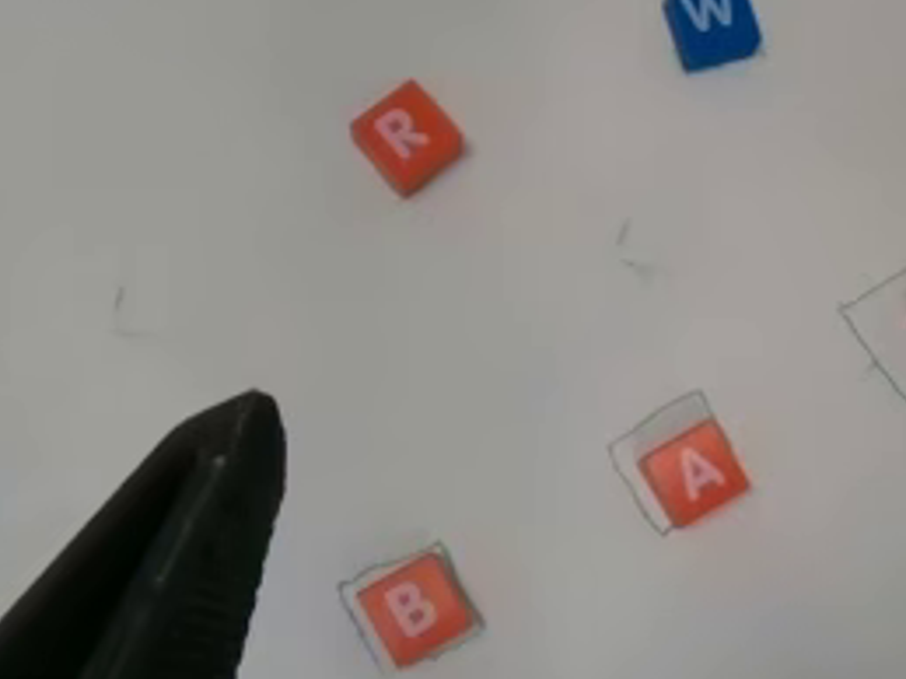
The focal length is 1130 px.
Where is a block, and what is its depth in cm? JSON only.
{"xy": [404, 131], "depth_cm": 41.0}
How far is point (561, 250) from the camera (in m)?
0.429
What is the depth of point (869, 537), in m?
0.432
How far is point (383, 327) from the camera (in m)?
0.416
